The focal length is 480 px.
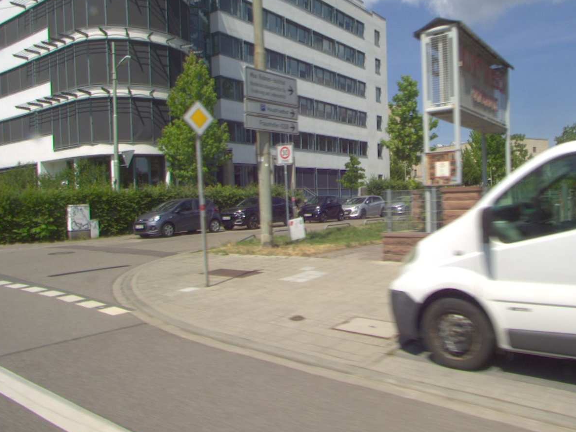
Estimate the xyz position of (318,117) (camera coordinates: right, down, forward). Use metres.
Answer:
(2.94, -8.90, 44.85)

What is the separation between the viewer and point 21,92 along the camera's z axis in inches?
1296

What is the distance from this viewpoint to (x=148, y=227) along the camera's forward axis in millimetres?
18981

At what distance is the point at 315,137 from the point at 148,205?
2490 cm

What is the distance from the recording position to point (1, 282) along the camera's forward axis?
9.87m

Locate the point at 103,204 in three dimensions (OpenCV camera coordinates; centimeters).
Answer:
(-763, -47, 2073)

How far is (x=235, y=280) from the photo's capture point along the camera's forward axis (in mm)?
8856

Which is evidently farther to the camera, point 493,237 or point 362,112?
point 362,112

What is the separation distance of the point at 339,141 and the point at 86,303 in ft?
136

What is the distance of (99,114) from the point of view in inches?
1091

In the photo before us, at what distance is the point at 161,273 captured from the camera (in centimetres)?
995

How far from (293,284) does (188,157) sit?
19013 millimetres

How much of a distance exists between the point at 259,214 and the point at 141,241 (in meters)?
6.31

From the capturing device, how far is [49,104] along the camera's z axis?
30173mm

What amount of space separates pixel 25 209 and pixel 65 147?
11428 millimetres

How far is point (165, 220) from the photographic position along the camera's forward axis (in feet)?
63.0

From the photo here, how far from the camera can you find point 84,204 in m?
20.1

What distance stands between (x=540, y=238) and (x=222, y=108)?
33670 mm

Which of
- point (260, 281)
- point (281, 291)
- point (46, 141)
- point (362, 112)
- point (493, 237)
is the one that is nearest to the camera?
point (493, 237)

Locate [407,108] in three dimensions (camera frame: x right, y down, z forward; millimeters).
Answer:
(4966, -4287, 19328)

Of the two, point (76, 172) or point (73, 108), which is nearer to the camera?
point (76, 172)

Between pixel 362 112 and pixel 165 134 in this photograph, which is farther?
pixel 362 112

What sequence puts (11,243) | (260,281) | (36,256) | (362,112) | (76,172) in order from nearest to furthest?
(260,281)
(36,256)
(11,243)
(76,172)
(362,112)
